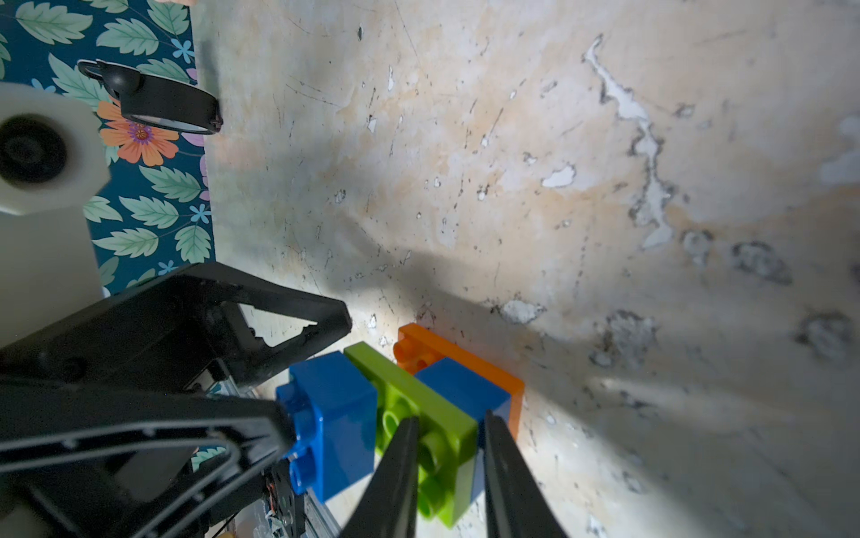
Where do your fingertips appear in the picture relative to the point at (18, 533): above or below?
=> Above
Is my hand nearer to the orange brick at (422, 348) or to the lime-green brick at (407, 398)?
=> The lime-green brick
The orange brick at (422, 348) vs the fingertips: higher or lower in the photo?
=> Higher
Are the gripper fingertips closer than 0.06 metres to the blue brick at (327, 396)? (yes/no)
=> Yes
